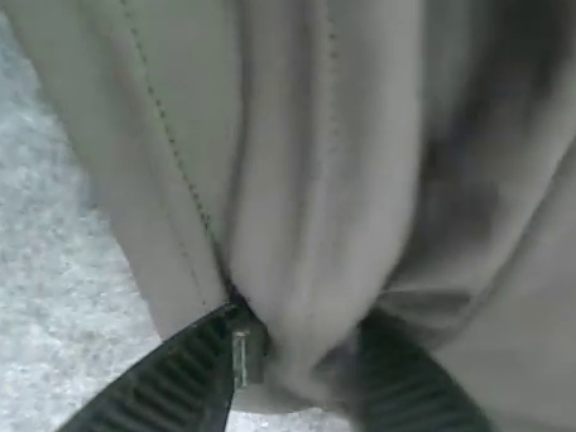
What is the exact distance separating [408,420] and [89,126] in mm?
75

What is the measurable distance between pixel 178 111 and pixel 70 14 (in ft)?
0.079

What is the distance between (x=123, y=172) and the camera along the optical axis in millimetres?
109

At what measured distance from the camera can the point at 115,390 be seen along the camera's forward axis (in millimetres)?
96

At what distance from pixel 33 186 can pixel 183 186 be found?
0.098 ft

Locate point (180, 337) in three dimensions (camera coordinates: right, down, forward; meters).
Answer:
(-0.021, 0.024, 0.112)

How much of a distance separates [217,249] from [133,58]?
0.141 feet

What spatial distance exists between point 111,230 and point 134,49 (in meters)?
0.037

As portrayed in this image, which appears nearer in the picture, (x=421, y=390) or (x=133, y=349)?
(x=421, y=390)

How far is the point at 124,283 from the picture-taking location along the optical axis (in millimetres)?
125

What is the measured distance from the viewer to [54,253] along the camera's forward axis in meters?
0.122

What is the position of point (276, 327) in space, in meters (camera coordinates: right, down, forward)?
(-0.003, 0.024, 0.124)

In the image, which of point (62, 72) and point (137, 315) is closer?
point (62, 72)

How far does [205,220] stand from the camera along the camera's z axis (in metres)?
0.119

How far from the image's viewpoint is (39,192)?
0.115 m

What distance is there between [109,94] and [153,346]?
0.197 ft

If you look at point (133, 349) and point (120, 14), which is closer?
point (120, 14)

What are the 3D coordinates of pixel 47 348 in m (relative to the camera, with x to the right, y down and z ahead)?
(-0.056, 0.031, 0.135)

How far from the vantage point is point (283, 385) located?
0.428 ft

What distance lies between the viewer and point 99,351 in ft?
0.443

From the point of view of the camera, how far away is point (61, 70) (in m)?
0.099
